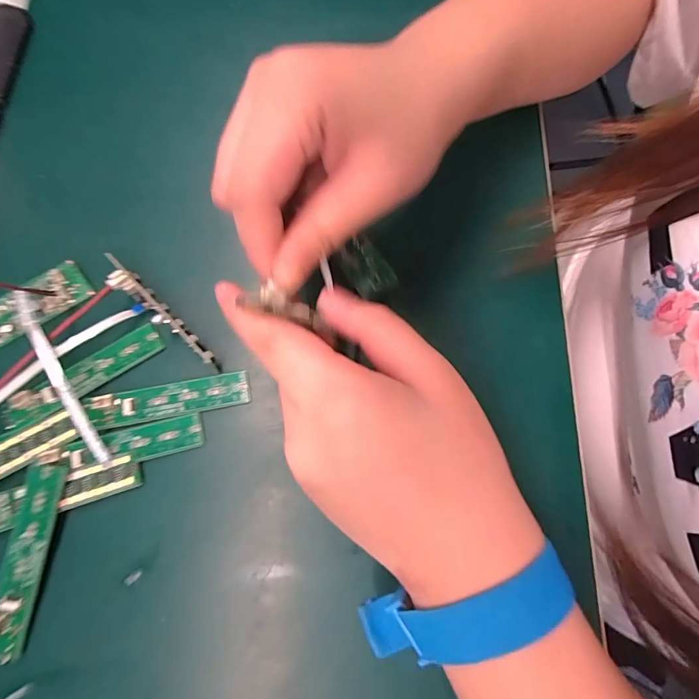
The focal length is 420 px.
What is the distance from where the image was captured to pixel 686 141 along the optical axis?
163 mm

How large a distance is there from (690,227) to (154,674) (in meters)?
0.298

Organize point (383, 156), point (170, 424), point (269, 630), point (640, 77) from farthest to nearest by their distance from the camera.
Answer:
1. point (640, 77)
2. point (170, 424)
3. point (269, 630)
4. point (383, 156)

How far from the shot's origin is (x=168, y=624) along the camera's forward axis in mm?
199

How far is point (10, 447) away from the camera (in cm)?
21.4

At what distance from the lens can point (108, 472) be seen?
0.211m

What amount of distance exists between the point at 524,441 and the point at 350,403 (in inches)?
4.92

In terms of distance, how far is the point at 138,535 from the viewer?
20.9 cm

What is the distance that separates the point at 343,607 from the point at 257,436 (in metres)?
0.093

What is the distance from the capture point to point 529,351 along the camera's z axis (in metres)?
0.230

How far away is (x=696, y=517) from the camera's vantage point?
149 mm

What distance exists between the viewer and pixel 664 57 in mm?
232

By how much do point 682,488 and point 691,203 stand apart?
11.1 centimetres

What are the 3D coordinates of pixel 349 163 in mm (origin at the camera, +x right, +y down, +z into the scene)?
(0, -67, 151)

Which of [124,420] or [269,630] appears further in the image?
[124,420]

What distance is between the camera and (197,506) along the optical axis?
0.698 ft

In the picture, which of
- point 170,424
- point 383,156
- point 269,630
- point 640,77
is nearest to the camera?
point 383,156

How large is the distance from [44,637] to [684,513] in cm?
27.5

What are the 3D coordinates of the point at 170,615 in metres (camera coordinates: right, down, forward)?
(-0.083, 0.123, 0.200)

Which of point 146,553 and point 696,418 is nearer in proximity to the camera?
point 696,418

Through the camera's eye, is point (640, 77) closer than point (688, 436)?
No

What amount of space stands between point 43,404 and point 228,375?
94mm

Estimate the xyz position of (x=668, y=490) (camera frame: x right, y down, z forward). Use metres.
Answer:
(0.124, 0.054, 0.163)
